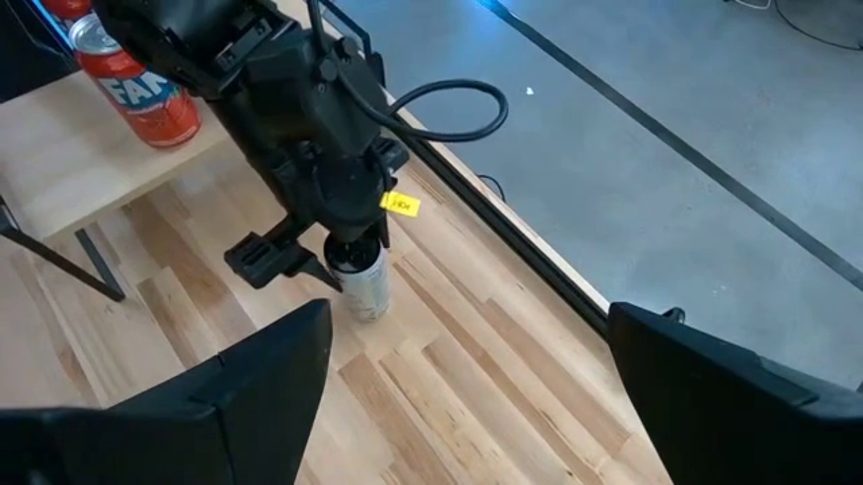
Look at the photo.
After a horizontal flip (left swapped with right), which half of the image would the lid located at x=91, y=41 be in, right or left?
right

Is the pixel column number of the lid located at x=91, y=41 higher than that of the image's centre column?
no

If this photo were mirrored left to right, would the can located at x=151, y=101 end up on the left half?
no

